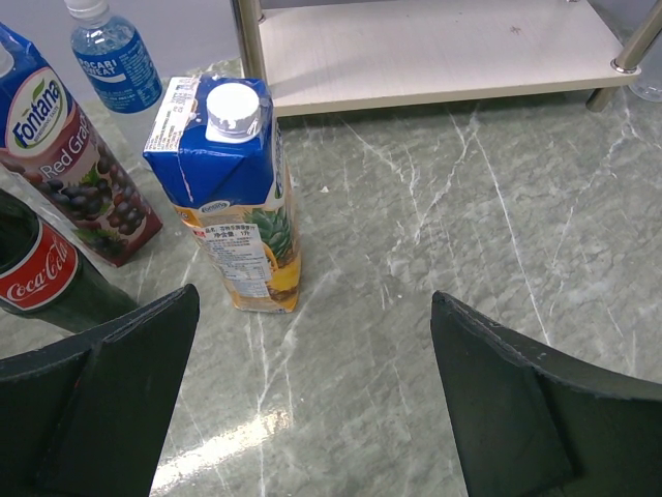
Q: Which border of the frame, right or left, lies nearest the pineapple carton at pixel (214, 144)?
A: Left.
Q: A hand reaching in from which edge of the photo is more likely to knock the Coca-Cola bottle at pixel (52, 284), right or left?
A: Left.
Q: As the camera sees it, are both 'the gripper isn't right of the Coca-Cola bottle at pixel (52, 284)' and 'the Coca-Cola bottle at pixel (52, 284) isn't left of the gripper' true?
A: No.
